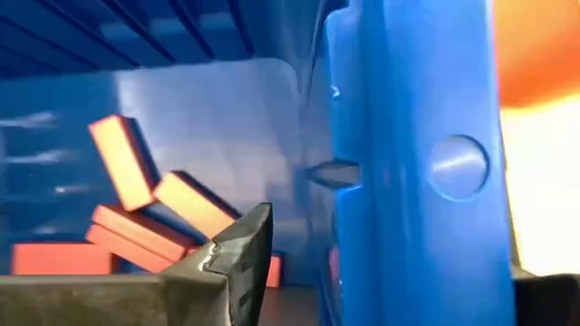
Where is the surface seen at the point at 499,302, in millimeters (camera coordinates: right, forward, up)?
(32, 46, -22)

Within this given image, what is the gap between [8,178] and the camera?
0.214m

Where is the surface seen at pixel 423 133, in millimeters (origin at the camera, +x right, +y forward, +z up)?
(21, 47, 5)

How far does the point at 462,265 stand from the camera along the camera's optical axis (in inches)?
1.79

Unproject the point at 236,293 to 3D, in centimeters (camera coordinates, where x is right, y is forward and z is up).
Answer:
(-1.3, 6.3, -2.8)

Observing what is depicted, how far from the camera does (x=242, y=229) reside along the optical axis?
8.0 centimetres

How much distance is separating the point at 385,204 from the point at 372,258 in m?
0.012

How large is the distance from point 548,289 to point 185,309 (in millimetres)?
50

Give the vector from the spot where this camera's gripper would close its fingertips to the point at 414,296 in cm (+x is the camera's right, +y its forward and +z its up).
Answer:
(0.9, -6.2, -0.3)

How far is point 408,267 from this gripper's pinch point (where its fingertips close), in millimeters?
62

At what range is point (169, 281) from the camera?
37mm

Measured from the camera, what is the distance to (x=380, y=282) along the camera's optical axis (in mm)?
56

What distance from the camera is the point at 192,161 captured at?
198mm

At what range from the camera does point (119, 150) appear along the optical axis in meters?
0.191

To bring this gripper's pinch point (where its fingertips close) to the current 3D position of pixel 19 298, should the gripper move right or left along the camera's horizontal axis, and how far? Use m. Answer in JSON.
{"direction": "left", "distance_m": 0.044}

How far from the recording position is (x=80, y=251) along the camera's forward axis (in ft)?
0.607

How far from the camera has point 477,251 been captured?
0.150ft

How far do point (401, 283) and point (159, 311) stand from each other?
0.037m

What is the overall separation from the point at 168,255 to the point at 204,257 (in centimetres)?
13.2

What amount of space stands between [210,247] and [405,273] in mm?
44
